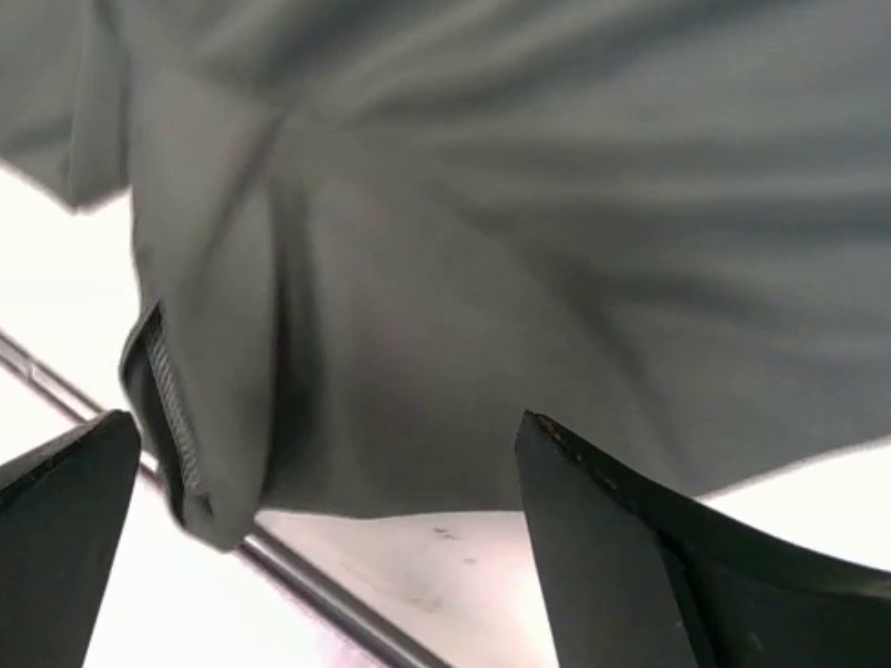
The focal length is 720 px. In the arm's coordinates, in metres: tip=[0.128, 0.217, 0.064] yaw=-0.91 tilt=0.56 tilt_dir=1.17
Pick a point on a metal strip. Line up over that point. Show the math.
Metal strip: at (375, 619)
Where the gripper would land: (393, 333)
Gap right in the image ~ -0.004 m
Gap up in the image ~ -0.107 m
Image right, in the arm's axes = (cos(yaw), sin(yaw)) = (cos(-0.91), sin(-0.91)) = (0.614, -0.790)
Image up, in the arm's axes = (-sin(yaw), cos(yaw)) = (0.790, 0.614)
Move = gap right * image right + gap up * image up = -0.004 * (0.614, -0.790) + (-0.107) * (0.790, 0.614) = (-0.087, -0.063) m
Target = tip + move = (0.128, 0.217) + (-0.087, -0.063) = (0.041, 0.154) m
Length of the move = sqrt((-0.087)**2 + (-0.063)**2) = 0.107 m
Lined up before moving (within 0.02 m)? 0.107 >= 0.02, so no
